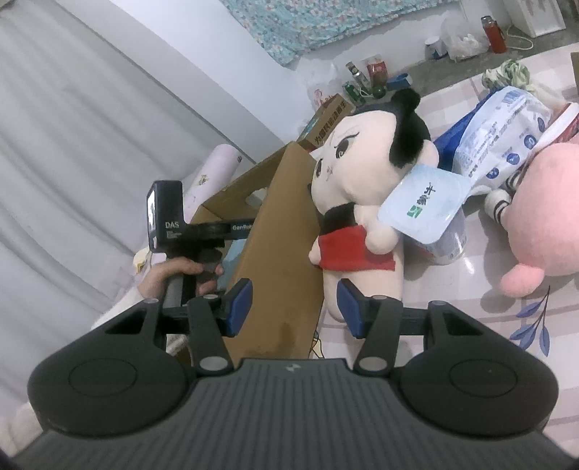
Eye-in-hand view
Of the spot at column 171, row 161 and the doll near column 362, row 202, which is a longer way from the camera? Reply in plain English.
Between the spot at column 171, row 161 and the doll near column 362, row 202, the one lying at greater depth is the spot at column 171, row 161.
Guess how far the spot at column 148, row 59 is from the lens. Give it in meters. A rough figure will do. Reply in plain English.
The spot at column 148, row 59 appears at a camera distance of 1.12 m.
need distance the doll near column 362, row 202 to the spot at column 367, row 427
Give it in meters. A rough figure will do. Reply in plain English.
The spot at column 367, row 427 lies at a distance from the doll near column 362, row 202 of about 0.21 m.
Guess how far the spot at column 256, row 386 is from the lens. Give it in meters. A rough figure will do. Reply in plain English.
The spot at column 256, row 386 sits 0.05 m from the camera.
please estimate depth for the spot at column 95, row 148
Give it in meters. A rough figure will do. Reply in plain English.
Measured from the camera, the spot at column 95, row 148 is 1.06 m away.
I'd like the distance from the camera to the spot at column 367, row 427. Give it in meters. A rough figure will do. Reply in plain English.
The spot at column 367, row 427 appears at a camera distance of 0.04 m.
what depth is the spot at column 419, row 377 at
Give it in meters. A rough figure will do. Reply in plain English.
The spot at column 419, row 377 appears at a camera distance of 0.05 m.
